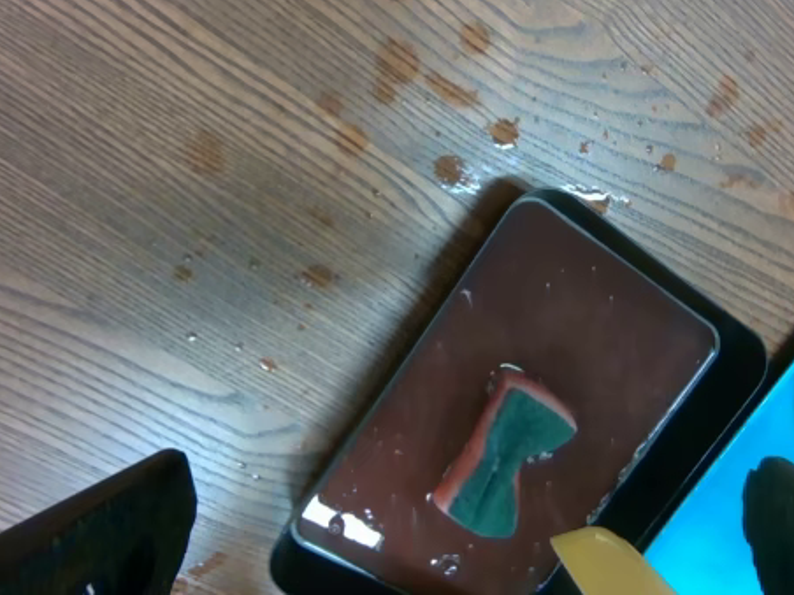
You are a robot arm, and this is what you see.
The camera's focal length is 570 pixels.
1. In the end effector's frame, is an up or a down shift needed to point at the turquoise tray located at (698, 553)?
down
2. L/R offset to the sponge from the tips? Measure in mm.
32 millimetres right
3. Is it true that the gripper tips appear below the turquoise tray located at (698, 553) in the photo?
no
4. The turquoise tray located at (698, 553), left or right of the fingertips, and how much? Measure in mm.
160 millimetres right
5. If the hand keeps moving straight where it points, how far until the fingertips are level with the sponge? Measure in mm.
189 millimetres
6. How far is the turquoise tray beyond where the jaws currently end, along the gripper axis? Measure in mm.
204 millimetres
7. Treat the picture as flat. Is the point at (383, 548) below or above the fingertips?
below
